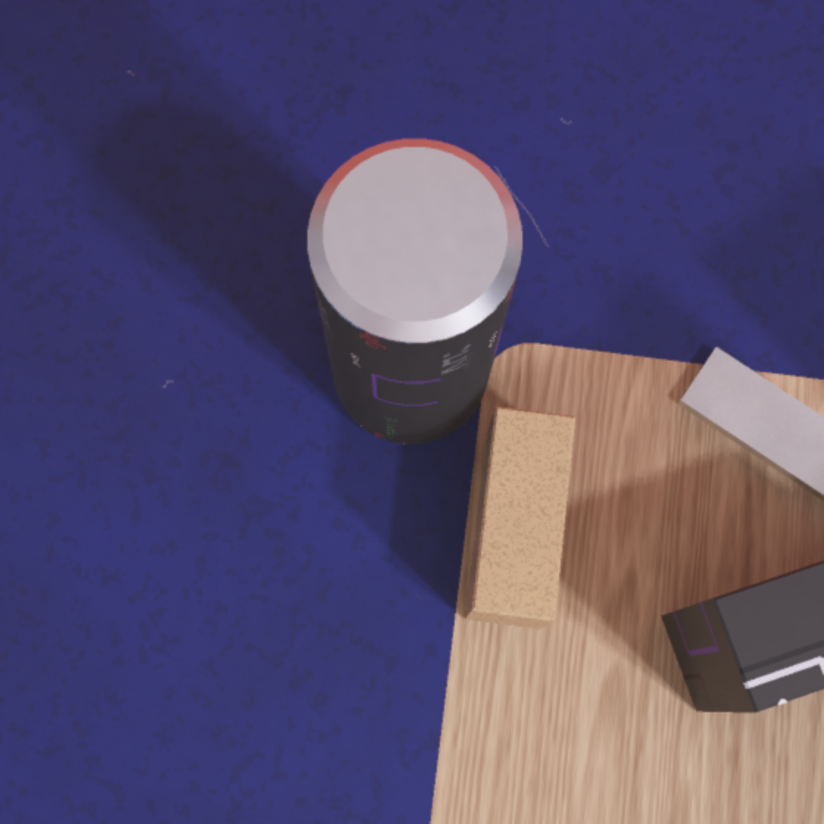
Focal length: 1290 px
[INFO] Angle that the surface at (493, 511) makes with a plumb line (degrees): 88°
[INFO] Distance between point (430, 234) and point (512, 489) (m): 0.106 metres
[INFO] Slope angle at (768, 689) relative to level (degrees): 0°
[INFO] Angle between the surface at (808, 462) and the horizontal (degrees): 0°
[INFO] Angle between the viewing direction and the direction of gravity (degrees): 13°
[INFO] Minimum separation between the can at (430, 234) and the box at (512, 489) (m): 0.007 metres
